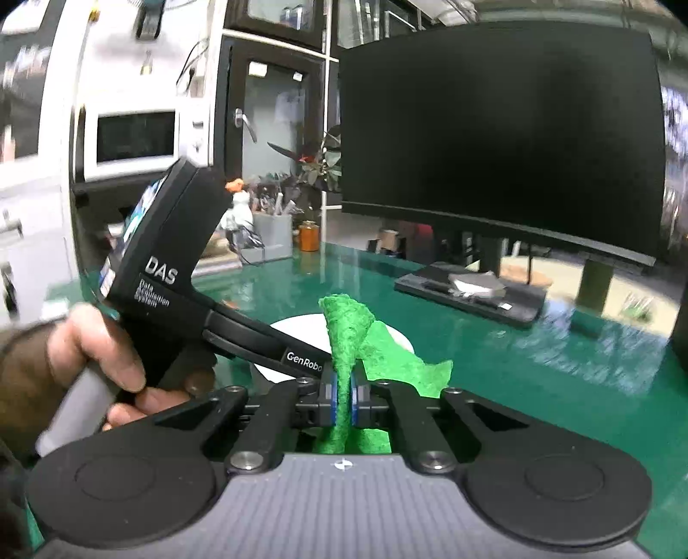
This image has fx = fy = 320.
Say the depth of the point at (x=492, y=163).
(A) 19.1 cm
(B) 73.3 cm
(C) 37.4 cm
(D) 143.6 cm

(C)

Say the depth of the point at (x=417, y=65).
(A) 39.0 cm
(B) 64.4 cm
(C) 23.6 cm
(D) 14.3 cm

(A)

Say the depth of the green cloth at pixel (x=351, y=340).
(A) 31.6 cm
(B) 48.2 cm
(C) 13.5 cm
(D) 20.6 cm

(C)

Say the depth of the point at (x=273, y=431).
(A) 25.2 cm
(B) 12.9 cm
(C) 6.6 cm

(C)

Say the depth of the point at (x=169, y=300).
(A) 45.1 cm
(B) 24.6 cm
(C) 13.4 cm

(C)

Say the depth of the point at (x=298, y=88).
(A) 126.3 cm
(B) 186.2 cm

(A)

